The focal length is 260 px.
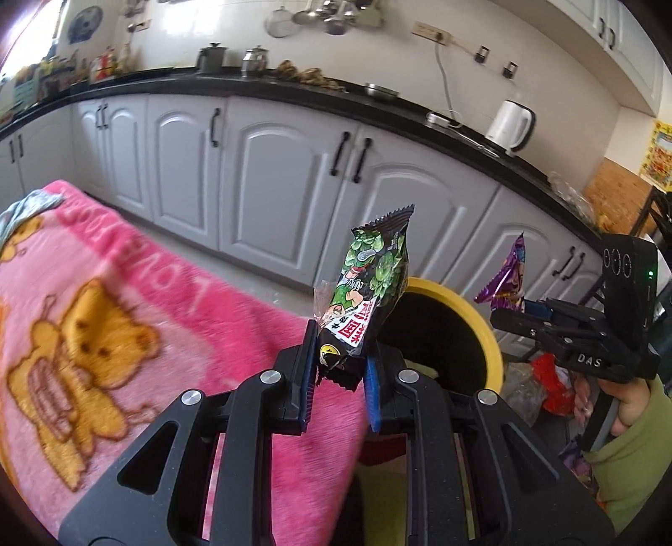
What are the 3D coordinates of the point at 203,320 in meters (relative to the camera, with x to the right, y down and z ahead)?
(-0.135, 0.054, 0.235)

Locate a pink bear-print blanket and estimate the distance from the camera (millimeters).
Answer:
(125, 314), 204 millimeters

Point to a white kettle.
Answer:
[510,126]

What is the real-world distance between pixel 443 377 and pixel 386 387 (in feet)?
1.548

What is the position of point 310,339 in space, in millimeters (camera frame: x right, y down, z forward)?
(-10, 28, 96)

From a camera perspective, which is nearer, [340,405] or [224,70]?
[340,405]

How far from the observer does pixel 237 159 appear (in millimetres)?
703

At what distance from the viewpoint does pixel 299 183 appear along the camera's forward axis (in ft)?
2.331

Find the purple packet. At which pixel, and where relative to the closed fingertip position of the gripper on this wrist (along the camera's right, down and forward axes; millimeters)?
[506,279], offset (127, -26, 32)

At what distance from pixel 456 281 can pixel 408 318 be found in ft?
1.273

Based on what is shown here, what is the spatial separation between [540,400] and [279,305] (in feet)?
3.615

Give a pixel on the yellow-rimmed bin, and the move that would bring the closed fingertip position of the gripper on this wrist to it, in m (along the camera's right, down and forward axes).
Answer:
[461,310], offset (0.235, 0.046, 0.309)

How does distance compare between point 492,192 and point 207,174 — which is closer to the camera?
point 492,192

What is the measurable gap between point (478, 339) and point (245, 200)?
75.9cm

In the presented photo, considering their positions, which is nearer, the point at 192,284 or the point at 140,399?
the point at 140,399

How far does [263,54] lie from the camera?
74.5 cm

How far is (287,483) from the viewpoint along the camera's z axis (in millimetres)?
143

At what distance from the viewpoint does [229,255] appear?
3.232ft

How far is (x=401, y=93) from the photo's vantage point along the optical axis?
917 mm

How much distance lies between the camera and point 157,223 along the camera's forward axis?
97.1 cm

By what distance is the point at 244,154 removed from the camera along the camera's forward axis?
2.256ft
